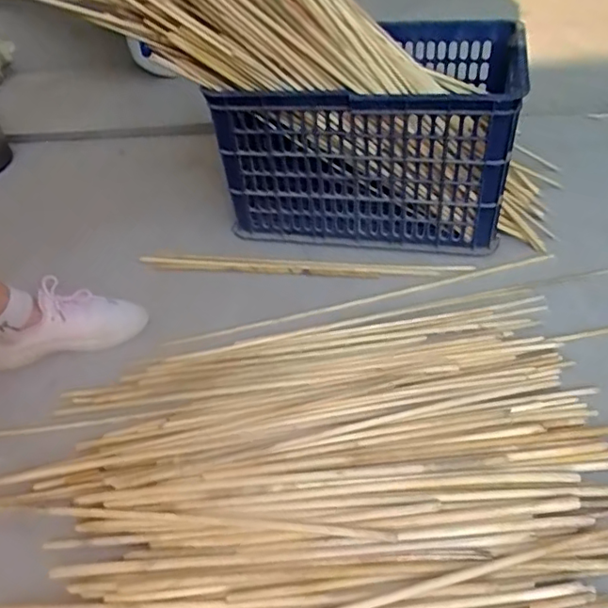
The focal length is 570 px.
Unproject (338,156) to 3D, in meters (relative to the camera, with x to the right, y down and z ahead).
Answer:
(0.055, -0.235, 0.914)

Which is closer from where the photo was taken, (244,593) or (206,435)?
(244,593)

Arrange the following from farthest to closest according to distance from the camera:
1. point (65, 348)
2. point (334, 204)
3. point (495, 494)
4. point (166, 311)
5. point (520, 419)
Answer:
point (166, 311) → point (334, 204) → point (65, 348) → point (520, 419) → point (495, 494)

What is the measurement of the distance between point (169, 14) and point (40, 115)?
43.79 inches

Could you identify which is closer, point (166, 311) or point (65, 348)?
point (65, 348)

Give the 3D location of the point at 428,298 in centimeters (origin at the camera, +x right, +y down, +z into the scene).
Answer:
(19.7, -0.8, 90.5)

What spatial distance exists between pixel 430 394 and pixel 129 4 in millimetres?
690

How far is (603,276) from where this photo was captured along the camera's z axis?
35.46 inches

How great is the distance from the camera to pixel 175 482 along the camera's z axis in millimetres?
673

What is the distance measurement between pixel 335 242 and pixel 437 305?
24.0cm

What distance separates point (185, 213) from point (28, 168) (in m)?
0.412

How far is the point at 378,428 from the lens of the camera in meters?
0.710

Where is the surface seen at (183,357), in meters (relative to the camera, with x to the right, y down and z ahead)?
(-0.179, 0.079, 0.844)

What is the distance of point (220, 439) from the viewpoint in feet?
2.382

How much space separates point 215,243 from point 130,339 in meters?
0.484

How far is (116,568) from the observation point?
2.019 ft

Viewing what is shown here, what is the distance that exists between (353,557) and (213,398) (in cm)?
29.2

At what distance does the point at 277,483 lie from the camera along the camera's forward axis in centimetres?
67.0

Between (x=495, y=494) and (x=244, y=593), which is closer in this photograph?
(x=244, y=593)

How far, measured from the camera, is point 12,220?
1365mm

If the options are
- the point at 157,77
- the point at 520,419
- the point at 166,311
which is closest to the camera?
the point at 520,419

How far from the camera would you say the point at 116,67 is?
1656 millimetres

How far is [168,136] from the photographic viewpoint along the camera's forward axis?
140.5cm
